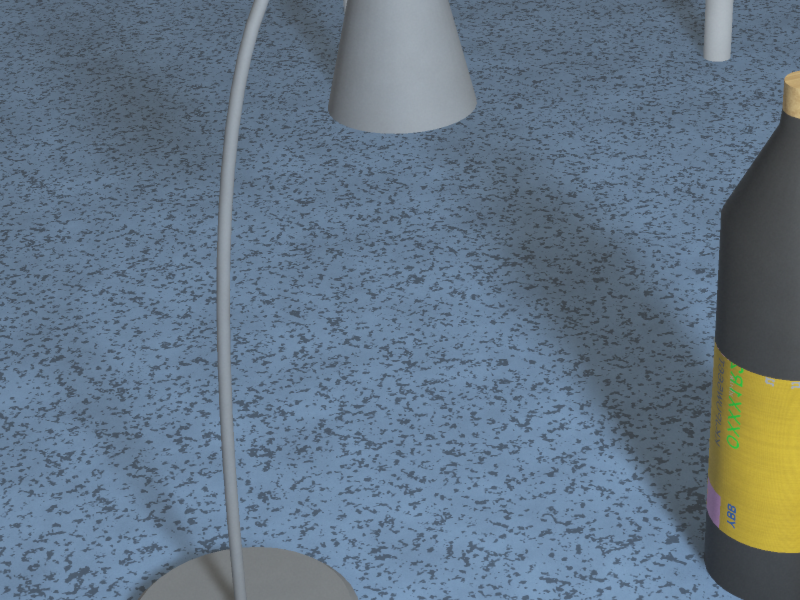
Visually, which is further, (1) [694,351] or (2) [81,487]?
(1) [694,351]

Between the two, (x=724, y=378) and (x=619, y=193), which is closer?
(x=724, y=378)

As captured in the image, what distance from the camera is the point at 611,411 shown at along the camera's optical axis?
3.900 feet

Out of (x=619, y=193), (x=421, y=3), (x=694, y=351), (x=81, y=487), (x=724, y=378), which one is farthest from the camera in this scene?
(x=619, y=193)

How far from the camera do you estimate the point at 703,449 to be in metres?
1.14

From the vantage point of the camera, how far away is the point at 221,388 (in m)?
0.91

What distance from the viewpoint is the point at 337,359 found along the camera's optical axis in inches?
49.94

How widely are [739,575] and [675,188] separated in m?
0.57

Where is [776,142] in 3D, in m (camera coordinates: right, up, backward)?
(0.198, 0.083, -0.895)

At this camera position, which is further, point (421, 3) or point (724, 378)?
point (724, 378)

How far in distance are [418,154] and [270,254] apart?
231 mm

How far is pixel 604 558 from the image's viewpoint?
1.04m

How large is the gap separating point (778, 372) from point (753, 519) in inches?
3.95

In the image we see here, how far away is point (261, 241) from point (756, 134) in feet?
1.60

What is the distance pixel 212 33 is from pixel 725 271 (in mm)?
1097

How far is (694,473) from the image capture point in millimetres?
1118

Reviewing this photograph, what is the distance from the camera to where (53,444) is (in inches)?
46.63

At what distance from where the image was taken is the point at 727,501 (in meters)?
0.98

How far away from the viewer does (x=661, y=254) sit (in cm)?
139.3

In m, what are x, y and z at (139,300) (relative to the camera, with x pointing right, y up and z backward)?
(-0.209, 0.000, -1.364)

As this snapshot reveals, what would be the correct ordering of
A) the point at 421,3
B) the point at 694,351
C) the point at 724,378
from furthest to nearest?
the point at 694,351 → the point at 724,378 → the point at 421,3

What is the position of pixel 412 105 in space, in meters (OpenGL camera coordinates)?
(0.007, 0.103, -0.907)

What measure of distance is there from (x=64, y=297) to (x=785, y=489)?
0.65m
